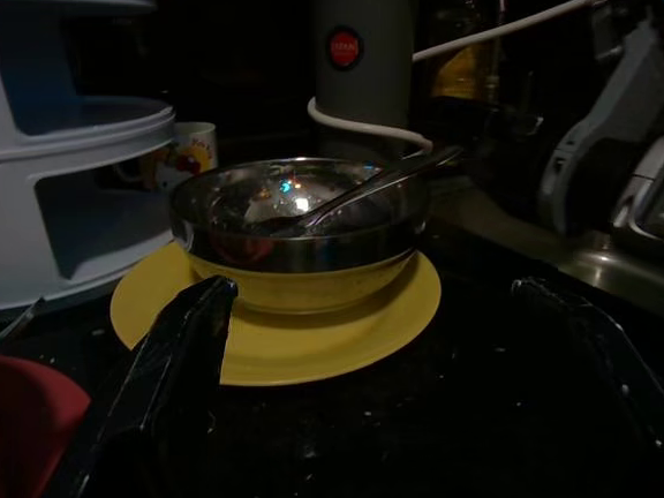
I'd like to know the distance between the point at x=639, y=117 and the point at x=23, y=175. Measure in cm.
35.1 cm
In this picture, how far from the camera is the point at x=389, y=155 in cm?
55.2 cm
Could you work out the distance between the point at x=29, y=378 and the point at x=582, y=127 in cm?
31.0 cm
